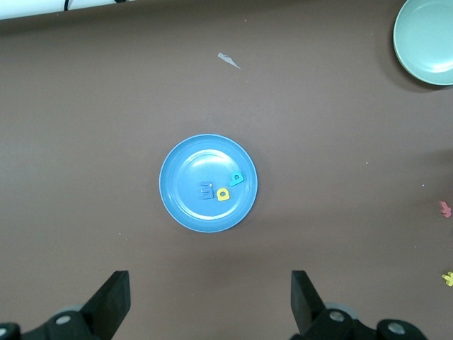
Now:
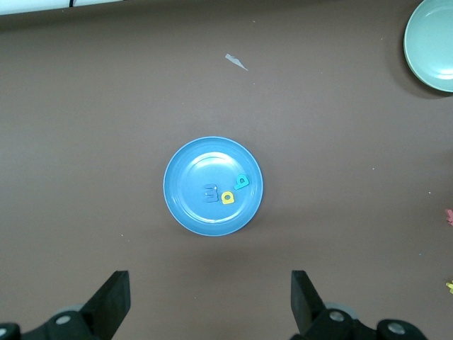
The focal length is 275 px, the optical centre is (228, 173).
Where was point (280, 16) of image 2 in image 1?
[271, 15]
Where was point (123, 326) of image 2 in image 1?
[122, 324]
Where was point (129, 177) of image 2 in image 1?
[126, 176]
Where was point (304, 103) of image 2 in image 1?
[296, 99]
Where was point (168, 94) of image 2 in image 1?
[162, 94]
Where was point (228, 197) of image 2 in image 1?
[224, 193]
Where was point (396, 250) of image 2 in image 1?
[391, 243]
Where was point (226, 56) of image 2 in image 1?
[219, 55]
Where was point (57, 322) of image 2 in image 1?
on the gripper
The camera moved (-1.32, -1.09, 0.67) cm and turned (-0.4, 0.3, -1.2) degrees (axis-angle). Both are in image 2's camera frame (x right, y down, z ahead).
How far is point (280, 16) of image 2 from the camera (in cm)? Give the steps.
In image 1: (271, 15)
Lens distortion: small
With the camera's turn undone = (271, 15) rotated by (0.4, -0.3, 1.2) degrees = (273, 13)
Shift in x = 273 - 280 = -7 px, too small to triangulate
Depth ~ 54.9 cm
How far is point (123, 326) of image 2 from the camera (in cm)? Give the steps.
In image 1: (122, 324)
Lens distortion: small
With the camera's turn undone = (122, 324) rotated by (0.4, -0.3, 1.2) degrees = (118, 320)
Shift in y = 320 - 326 = -6 px, too small to triangulate
Depth ~ 58.3 cm
